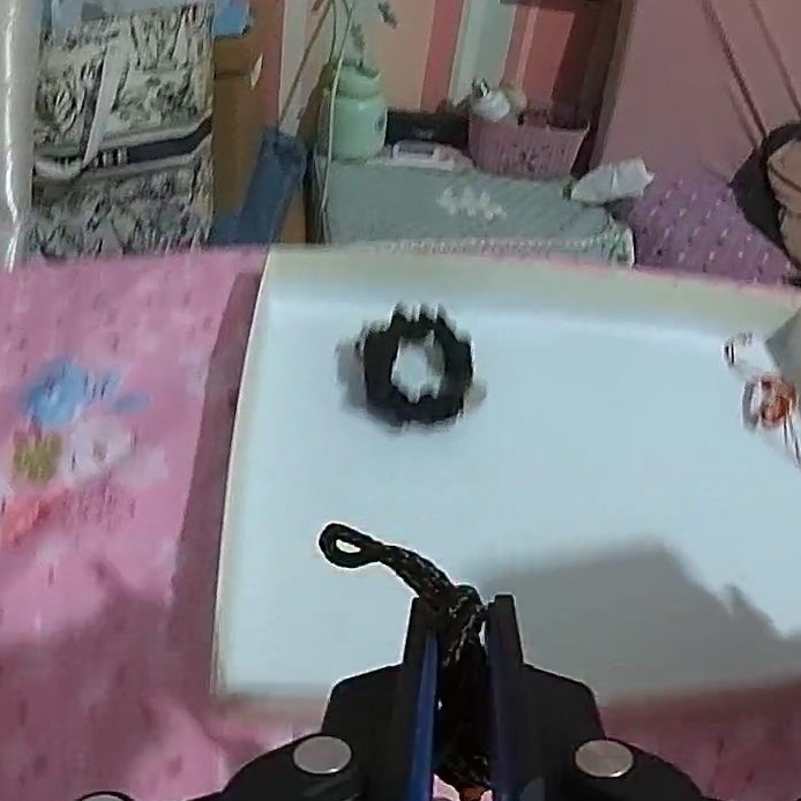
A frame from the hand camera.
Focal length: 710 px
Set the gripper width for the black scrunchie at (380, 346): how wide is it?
5.6 centimetres.
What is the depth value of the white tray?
31.8 centimetres.
